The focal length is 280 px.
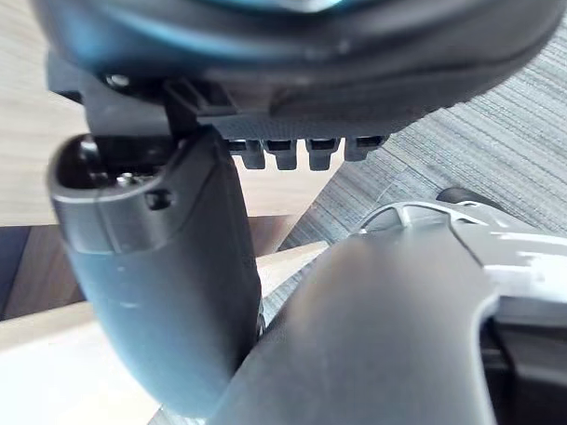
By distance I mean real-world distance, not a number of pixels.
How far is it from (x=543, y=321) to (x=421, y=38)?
0.064m

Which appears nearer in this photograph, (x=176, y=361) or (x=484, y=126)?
(x=176, y=361)

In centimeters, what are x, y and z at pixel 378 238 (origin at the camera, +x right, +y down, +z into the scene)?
(3.8, 1.1, 11.2)

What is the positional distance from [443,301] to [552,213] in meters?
0.576

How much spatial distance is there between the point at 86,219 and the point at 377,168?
613 mm

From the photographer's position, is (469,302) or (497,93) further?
(497,93)

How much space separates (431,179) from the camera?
0.550 meters

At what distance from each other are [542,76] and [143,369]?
2.220 feet

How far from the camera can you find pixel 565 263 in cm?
10.0

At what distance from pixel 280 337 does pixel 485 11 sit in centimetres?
7.8

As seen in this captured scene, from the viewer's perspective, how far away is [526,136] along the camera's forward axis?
1.557 feet

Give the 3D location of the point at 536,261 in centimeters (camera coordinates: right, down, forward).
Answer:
(9.6, 1.9, 10.3)

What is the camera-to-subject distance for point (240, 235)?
0.227 feet

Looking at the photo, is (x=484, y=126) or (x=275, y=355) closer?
(x=275, y=355)

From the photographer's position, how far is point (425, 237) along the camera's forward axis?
0.345 ft

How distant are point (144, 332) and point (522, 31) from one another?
87 mm

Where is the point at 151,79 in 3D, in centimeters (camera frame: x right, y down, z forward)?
(-2.3, -2.3, 5.0)

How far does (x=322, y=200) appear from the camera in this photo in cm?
67.1

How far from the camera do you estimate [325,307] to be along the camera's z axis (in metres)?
0.075

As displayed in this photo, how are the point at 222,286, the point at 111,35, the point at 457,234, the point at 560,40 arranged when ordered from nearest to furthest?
1. the point at 111,35
2. the point at 222,286
3. the point at 457,234
4. the point at 560,40

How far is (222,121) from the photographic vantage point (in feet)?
0.214

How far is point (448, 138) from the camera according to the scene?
53.4 cm

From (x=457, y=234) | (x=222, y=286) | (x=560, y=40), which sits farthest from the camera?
(x=560, y=40)
